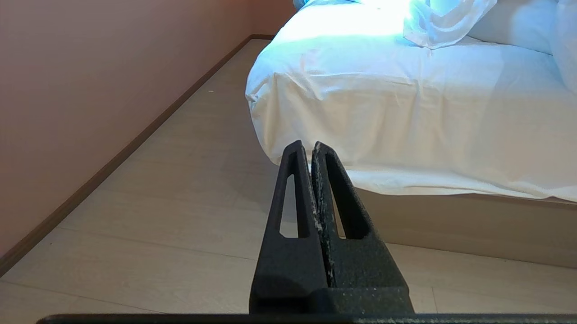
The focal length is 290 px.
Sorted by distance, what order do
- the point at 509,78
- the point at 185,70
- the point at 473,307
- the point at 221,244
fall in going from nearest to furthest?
1. the point at 509,78
2. the point at 473,307
3. the point at 221,244
4. the point at 185,70

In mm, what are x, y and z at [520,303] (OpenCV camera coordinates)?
(600, 366, 759)

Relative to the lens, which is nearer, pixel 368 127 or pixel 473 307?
pixel 368 127

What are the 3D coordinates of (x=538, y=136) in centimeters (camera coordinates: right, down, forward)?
(48.1, -5.4, 56.6)

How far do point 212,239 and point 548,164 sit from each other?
873 mm

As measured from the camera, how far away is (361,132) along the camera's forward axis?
0.642 meters

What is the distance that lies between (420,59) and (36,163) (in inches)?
44.09

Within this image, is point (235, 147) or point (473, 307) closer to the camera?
point (473, 307)

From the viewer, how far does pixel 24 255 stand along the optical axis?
887 mm

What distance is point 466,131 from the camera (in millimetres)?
592

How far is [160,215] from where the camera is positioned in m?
1.011

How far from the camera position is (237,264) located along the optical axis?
856 mm

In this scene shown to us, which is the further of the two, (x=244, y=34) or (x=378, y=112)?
(x=244, y=34)

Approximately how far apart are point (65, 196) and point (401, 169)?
1.101m

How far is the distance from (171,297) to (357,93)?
27.62 inches

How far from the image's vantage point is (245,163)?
48.76 inches

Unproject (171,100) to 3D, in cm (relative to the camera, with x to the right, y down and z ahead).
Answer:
(-64.7, -34.5, 157.9)

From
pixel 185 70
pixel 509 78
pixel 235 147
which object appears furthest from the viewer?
pixel 185 70

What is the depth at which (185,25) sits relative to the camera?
1633 millimetres

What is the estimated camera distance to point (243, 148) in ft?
4.348

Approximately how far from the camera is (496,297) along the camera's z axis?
0.775m

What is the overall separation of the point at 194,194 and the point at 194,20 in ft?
3.838

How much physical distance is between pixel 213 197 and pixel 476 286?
86.8 centimetres
